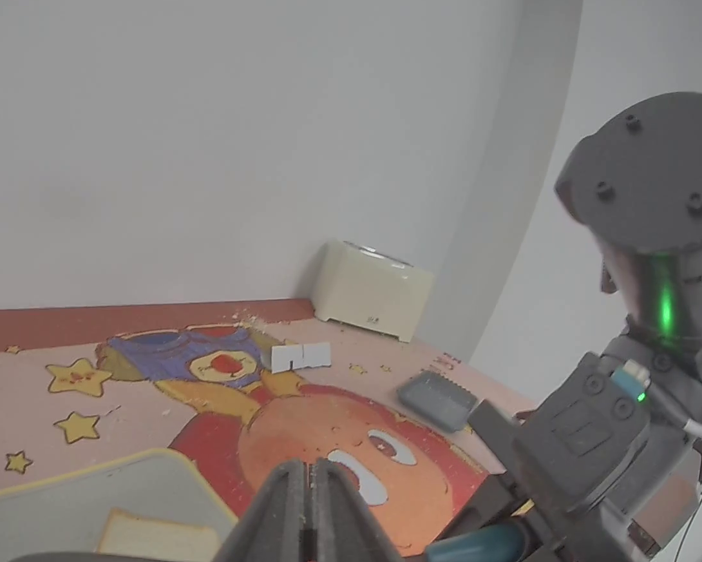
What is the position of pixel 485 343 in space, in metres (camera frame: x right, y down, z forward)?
(0.551, 0.251, 1.332)

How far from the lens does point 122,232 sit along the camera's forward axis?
14.96 inches

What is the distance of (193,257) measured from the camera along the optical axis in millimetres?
492

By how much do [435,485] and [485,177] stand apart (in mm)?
1353

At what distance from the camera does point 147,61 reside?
320 millimetres

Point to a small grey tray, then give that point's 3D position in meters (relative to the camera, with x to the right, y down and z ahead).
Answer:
[436,399], at (0.139, 0.184, 0.511)

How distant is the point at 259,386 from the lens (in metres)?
0.374

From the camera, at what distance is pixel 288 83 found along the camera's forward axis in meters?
0.512

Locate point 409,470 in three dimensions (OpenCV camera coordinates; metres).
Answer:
(0.067, 0.199, 0.328)

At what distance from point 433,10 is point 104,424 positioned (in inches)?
42.98

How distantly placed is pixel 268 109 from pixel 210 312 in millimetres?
348

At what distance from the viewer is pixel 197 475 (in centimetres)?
21.4

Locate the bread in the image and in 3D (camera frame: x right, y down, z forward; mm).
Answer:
(161,535), at (-106, 152, 146)

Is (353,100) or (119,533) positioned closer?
(119,533)

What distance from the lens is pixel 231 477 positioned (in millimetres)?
233

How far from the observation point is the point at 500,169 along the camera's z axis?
1.357 meters

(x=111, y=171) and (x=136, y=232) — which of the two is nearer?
(x=111, y=171)

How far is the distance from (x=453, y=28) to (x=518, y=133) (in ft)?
2.007

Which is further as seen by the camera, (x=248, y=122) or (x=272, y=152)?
(x=272, y=152)
